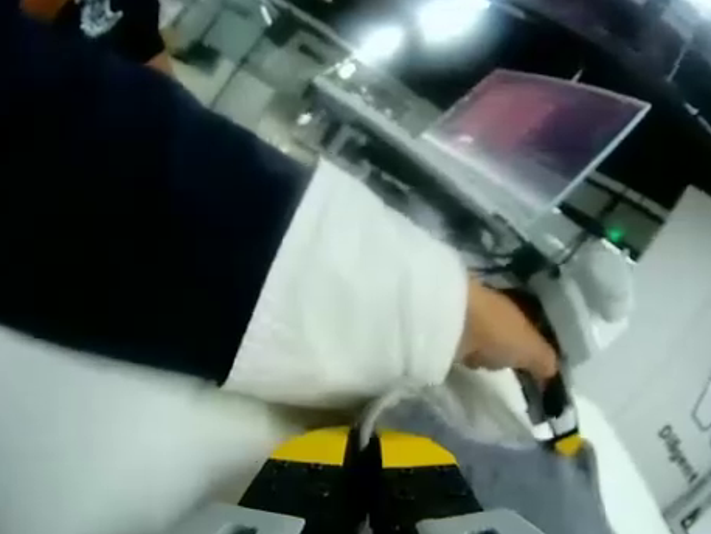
**Question:** How much greater is the camera distance to the spot at pixel column 514, row 165 than to the spot at pixel column 438, row 312 in inches? Round it. Return JSON.
**Answer:** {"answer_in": 8}

**Question:** How far away from the viewer does the spot at pixel column 482, row 128 sit in inches? Round it. Return JSON.
**Answer:** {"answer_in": 18}

**Question:** what depth is the spot at pixel column 528, row 218 at
I need it in inches. Round it. Return JSON.
**Answer:** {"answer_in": 12}

**Question:** What's the range from the camera to the spot at pixel column 516, row 142 in inches? Round it. Return JSON.
**Answer:** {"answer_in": 15}

**Question:** From the camera, how far is the spot at pixel column 423, row 319 in inches? Round it. Return JSON.
**Answer:** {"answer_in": 6}

**Question:** I'd like to know the distance between the spot at pixel column 514, row 165 and the spot at pixel column 438, row 312. I need it in inches. Round it. Return JSON.
**Answer:** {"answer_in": 12}

**Question:** Are the camera and the spot at pixel column 482, row 126 separated by more than 8 inches? Return JSON.
**Answer:** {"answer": true}

